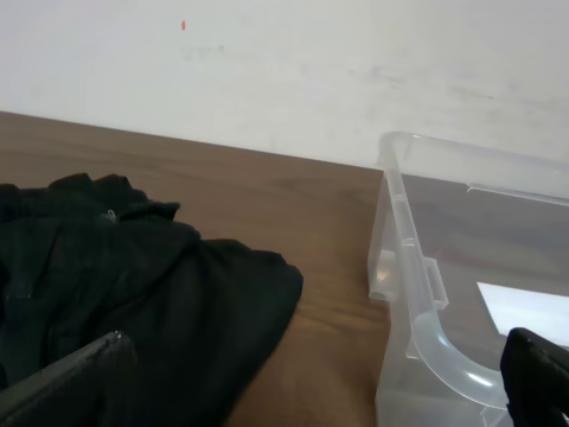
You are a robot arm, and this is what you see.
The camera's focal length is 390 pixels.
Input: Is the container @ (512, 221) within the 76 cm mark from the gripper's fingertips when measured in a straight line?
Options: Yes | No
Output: Yes
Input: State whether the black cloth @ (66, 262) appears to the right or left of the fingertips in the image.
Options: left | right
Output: left
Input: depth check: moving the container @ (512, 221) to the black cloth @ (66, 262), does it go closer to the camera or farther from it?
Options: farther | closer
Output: closer
